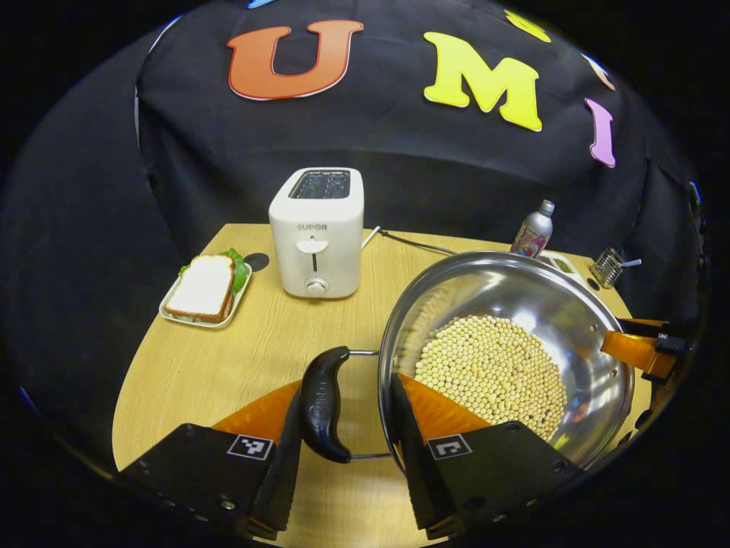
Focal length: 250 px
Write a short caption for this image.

A gripper reaches toward the black handle of a large metal pot on a table set with a toaster and a sandwich.

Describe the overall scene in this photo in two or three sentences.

A light wooden table holds a toaster, a sandwich on a small tray, a metal bottle and a large shiny pot with round, pale beans in it. Black and orange gripper fingers reach in from the bottom, near the pot's handle. Behind the table hangs dark fabric decorated with colourful letters.

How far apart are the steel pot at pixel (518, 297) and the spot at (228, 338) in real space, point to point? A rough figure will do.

~36 centimetres

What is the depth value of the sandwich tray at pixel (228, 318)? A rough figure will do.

~29 centimetres

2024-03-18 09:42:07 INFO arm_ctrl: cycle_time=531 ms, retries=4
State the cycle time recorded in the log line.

531 ms

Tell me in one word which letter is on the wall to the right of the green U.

M (the U is orange-red, not green)

